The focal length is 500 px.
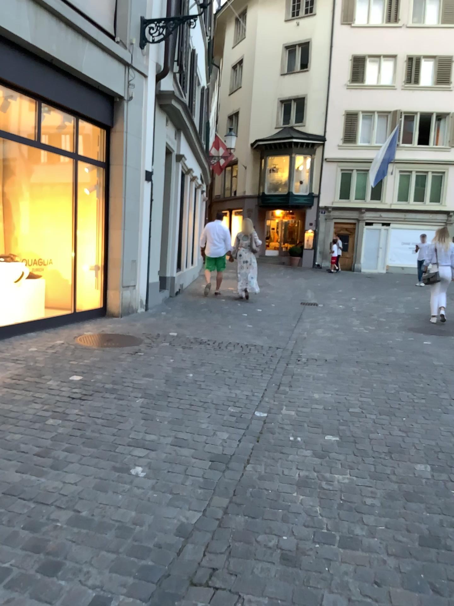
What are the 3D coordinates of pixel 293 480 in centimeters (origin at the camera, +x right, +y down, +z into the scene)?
(36, 98, 269)

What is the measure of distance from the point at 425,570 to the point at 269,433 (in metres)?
1.46

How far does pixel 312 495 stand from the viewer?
8.36ft

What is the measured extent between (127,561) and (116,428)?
4.33 feet

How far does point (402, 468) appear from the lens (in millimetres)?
2861

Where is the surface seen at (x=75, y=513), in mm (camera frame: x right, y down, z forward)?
(-679, 980, 2277)

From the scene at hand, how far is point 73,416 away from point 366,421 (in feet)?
6.70

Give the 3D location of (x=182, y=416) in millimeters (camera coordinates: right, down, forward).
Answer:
(-309, 845, 3549)

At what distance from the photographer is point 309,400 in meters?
4.06

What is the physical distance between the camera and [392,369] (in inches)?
196

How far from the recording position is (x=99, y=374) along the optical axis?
4387 millimetres

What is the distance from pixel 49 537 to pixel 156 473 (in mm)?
706

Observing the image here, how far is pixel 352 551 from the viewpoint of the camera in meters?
2.09

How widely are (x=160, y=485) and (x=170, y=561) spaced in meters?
0.59

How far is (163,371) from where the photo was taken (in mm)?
4625

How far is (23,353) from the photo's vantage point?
488 centimetres

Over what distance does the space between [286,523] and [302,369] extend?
275 cm

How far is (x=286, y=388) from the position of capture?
4.37 metres
